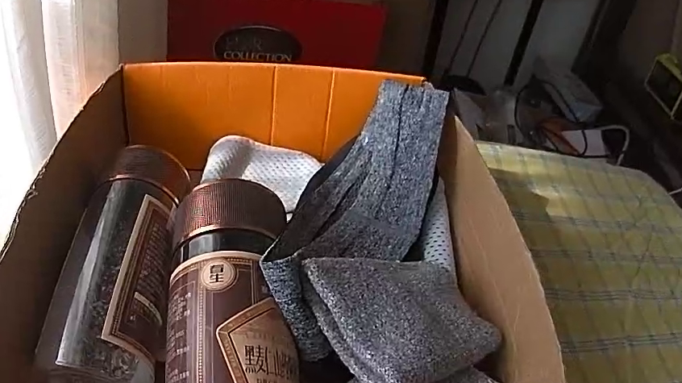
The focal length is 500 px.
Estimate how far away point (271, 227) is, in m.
0.248
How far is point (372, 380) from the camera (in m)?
0.203
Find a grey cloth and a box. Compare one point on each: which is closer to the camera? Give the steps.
Grey cloth: at (401, 326), depth ≈ 21.7 cm
Box: at (181, 107), depth ≈ 34.9 cm
Comparison: 21.7 < 34.9
Closer: grey cloth
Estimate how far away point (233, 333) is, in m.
0.203
